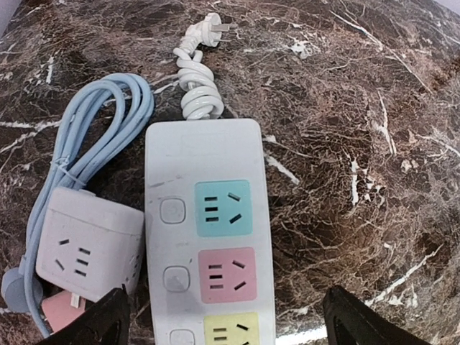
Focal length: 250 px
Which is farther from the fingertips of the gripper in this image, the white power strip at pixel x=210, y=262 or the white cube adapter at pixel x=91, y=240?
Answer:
the white cube adapter
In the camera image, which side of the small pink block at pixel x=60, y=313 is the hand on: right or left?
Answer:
right
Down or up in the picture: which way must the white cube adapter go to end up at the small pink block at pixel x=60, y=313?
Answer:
down
